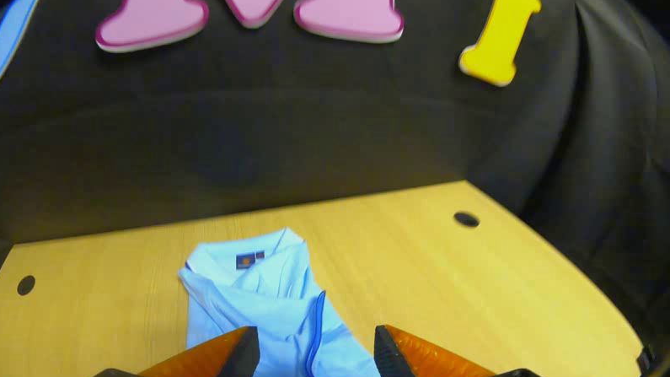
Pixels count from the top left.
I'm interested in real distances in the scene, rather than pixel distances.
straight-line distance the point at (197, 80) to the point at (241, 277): 271 mm
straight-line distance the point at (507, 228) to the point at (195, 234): 571 mm
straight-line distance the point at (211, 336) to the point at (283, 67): 342 mm
